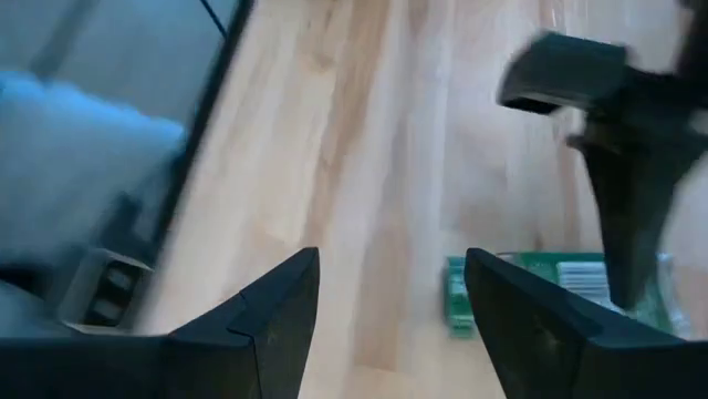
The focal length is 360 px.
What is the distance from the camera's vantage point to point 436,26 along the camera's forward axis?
0.980 feet

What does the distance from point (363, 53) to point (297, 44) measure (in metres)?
0.061

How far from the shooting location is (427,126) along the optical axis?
263 mm

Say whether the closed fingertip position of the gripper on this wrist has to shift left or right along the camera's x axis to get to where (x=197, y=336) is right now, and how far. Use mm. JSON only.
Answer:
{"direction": "left", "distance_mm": 37}

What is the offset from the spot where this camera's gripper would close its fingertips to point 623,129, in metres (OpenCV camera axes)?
(0.089, -0.046, 0.025)

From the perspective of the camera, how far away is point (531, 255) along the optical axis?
0.715 feet

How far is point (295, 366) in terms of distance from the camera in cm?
8.2

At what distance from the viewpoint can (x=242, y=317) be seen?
6.4cm

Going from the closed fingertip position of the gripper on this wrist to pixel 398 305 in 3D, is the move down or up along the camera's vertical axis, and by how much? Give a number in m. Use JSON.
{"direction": "down", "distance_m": 0.045}

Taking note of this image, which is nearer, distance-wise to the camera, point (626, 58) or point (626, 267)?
point (626, 58)

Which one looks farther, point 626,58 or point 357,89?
point 357,89

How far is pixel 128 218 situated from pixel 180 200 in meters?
0.041

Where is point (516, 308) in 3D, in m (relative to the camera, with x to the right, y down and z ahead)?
(0.034, 0.023, 0.077)

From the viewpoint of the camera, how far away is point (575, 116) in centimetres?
24.8

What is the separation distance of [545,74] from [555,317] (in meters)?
0.095

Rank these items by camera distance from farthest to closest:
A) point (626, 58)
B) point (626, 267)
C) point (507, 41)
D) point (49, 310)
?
point (507, 41), point (49, 310), point (626, 267), point (626, 58)

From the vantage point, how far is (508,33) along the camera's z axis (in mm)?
284

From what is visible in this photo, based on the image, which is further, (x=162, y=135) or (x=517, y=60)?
(x=162, y=135)

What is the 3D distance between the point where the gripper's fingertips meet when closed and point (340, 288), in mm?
126

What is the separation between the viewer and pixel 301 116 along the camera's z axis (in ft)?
0.928

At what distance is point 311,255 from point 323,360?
14.0 centimetres

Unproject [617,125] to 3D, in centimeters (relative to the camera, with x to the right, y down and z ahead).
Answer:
(9.7, -2.8, 13.5)

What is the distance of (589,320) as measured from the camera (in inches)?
2.48

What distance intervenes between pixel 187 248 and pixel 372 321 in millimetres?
141

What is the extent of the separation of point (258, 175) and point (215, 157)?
42 millimetres

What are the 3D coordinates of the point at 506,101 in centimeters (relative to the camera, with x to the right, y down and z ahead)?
(6.8, -4.6, 16.7)

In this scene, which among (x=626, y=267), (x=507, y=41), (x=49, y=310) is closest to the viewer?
(x=626, y=267)
